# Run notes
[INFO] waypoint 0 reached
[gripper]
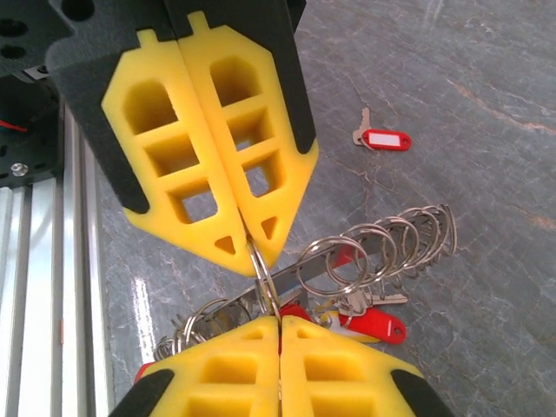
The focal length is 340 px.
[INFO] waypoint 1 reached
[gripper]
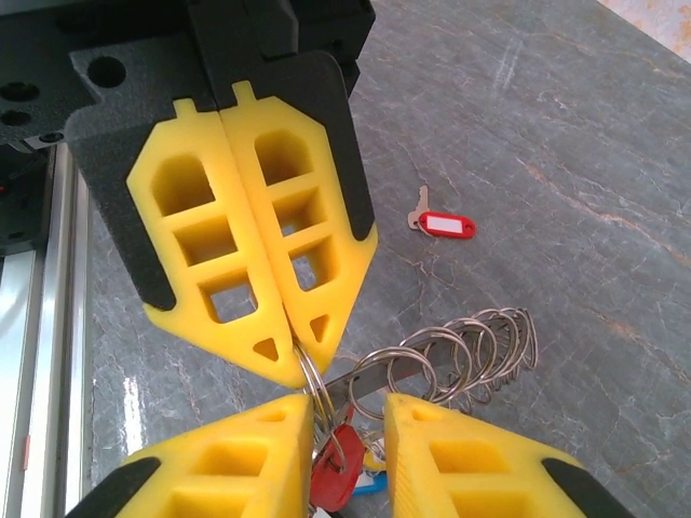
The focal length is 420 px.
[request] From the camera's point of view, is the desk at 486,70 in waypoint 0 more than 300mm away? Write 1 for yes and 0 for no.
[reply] 1
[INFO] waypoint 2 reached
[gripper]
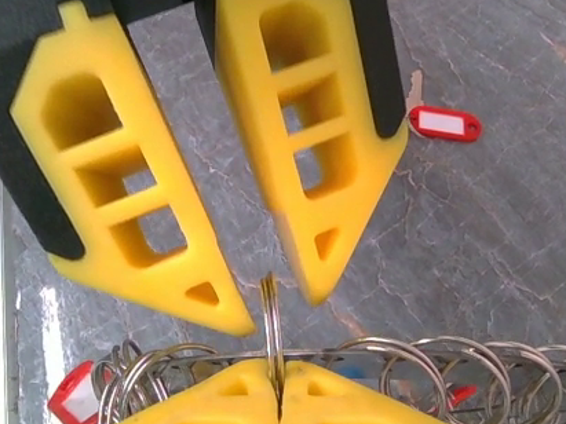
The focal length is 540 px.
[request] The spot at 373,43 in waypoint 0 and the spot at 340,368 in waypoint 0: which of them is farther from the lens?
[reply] I think the spot at 373,43 in waypoint 0.
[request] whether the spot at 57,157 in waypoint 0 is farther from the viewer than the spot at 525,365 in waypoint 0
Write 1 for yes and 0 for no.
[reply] 1
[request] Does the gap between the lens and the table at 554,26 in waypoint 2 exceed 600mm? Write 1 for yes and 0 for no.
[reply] 0
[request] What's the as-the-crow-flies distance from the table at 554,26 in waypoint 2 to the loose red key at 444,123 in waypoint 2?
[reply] Straight line: 137mm.
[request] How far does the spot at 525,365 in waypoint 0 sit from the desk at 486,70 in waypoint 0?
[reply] It's about 312mm.
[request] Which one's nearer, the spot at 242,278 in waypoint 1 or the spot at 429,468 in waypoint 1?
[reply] Closer: the spot at 429,468 in waypoint 1
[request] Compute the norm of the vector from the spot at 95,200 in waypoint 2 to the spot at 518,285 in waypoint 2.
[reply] Best guess: 271mm.
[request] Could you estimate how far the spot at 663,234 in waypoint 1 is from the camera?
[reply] About 359mm.
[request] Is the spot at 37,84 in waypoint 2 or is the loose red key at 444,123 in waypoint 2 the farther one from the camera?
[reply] The loose red key at 444,123 in waypoint 2, I'd say.
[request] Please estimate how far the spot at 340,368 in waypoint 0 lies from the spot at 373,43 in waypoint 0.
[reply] approx 432mm
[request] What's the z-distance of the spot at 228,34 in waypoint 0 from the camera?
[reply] It's about 77mm away.
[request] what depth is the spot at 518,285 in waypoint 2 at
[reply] The depth is 302mm.
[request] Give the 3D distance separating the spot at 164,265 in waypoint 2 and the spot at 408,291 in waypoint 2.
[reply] 228mm
